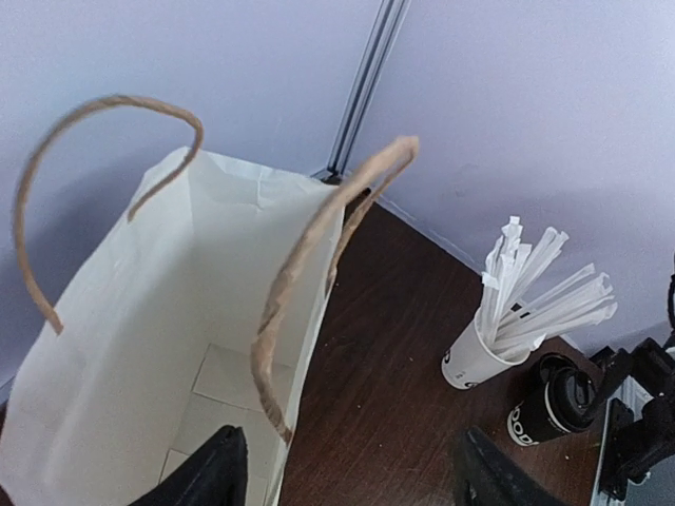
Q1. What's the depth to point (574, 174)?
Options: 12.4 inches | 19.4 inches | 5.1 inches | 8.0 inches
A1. 19.4 inches

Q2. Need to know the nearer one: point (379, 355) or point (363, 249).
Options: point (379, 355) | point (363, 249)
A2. point (379, 355)

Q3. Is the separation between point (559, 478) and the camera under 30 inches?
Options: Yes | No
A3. Yes

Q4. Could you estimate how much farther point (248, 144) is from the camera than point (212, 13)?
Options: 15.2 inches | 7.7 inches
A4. 7.7 inches

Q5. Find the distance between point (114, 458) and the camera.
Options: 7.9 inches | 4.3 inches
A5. 7.9 inches

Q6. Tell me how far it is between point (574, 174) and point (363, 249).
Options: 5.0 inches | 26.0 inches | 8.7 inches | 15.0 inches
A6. 15.0 inches

